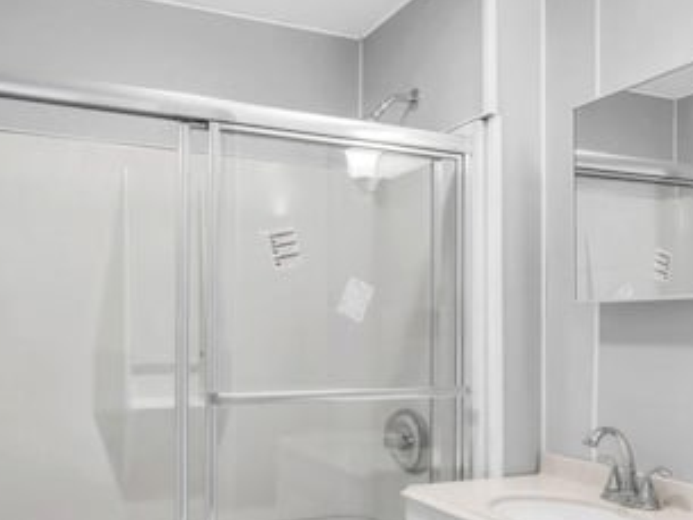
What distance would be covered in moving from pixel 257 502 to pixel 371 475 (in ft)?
1.21

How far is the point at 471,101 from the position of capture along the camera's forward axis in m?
2.29

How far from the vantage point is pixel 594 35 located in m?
2.06

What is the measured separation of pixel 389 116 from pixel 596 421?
1405mm

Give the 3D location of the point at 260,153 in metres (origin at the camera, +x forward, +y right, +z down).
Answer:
(1.97, -0.23, -0.28)

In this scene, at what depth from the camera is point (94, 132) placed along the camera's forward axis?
1.94 metres

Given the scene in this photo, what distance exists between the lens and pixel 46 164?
1.97 m

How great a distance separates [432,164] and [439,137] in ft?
0.27

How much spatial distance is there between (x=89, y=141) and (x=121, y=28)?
0.87 metres

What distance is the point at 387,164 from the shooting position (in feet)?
7.05

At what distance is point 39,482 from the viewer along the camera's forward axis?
2.00 m

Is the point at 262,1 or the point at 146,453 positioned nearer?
the point at 146,453

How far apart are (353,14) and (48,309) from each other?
5.24 ft

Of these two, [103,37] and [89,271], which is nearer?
[89,271]

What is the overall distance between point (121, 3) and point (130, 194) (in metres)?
1.04

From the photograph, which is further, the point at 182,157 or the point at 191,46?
the point at 191,46

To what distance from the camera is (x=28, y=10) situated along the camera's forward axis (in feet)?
8.39

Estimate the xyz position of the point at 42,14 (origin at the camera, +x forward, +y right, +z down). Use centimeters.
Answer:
(257, -105, -83)

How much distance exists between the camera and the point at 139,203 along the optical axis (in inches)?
78.1

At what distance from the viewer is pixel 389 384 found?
211 cm

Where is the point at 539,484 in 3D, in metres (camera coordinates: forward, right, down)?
(1.96, 0.55, 0.64)
